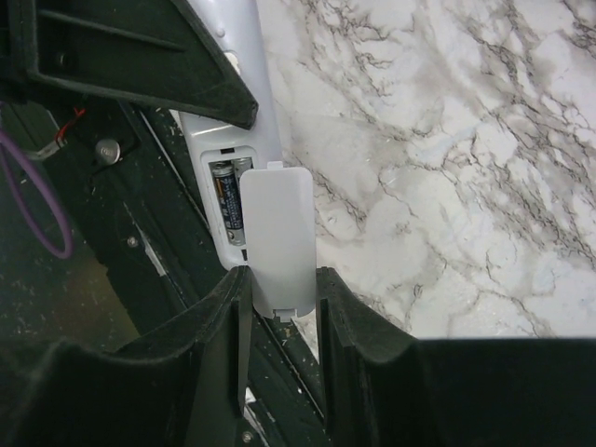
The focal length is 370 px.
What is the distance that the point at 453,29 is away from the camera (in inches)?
13.64

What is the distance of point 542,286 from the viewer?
0.339 m

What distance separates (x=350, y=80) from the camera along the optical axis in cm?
36.1

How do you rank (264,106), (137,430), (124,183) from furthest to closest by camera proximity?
(124,183)
(264,106)
(137,430)

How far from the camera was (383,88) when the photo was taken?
357 mm

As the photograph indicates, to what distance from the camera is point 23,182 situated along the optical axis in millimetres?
410

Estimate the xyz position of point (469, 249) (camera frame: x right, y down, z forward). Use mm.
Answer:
(162, 23, 348)

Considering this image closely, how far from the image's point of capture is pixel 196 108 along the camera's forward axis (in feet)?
0.493

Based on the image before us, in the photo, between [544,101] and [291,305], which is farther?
[544,101]

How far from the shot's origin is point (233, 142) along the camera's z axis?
16.6 centimetres

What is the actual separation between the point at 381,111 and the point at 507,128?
118 mm

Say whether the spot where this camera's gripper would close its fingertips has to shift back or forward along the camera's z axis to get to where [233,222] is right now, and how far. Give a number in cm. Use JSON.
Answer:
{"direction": "forward", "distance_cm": 3.4}

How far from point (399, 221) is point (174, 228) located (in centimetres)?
23.4

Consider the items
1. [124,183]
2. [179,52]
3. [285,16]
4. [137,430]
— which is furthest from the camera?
[124,183]

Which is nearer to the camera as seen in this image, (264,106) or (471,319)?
(264,106)

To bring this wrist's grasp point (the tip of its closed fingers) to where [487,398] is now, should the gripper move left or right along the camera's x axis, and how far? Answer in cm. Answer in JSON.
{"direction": "right", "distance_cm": 2.2}

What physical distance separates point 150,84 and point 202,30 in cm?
3.0

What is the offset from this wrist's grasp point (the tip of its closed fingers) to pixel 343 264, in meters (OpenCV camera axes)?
(0.049, 0.019, 0.216)

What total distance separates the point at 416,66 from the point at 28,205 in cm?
44.4

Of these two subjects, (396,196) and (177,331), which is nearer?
(177,331)

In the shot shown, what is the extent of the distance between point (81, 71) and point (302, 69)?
0.855 ft

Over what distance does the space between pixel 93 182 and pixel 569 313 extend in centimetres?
49.9

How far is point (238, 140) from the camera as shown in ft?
0.542

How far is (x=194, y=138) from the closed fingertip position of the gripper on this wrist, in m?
0.075

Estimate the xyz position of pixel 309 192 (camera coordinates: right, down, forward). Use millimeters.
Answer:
(3, -12, 135)

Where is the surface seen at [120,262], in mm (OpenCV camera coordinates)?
(-196, 40, 396)

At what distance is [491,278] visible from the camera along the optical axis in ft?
1.133
